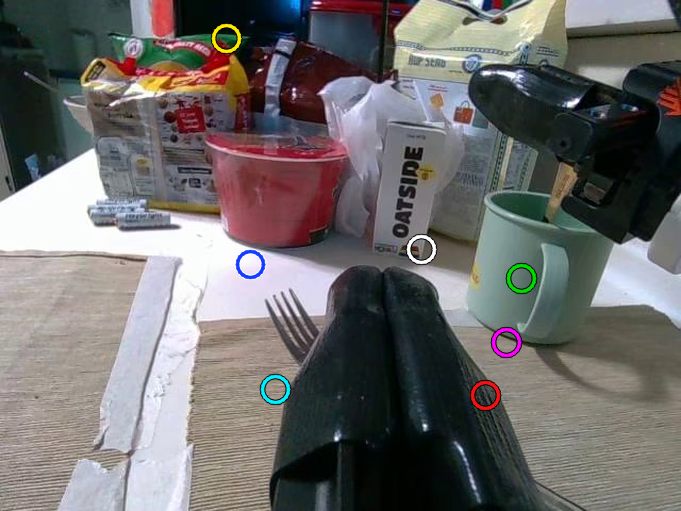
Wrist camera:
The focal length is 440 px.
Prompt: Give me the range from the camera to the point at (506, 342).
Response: 27.9 cm.

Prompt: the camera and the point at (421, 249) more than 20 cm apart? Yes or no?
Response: Yes.

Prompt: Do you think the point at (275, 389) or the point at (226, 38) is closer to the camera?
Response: The point at (275, 389).

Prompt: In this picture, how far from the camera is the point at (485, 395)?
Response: 6.4 cm.

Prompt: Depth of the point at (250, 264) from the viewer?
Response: 35.2 cm.

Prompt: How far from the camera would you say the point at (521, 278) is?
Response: 26.5 cm.

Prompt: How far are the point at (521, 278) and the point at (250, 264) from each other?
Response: 20.5 cm.

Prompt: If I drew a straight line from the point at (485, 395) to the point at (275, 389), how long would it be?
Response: 17.3 cm.

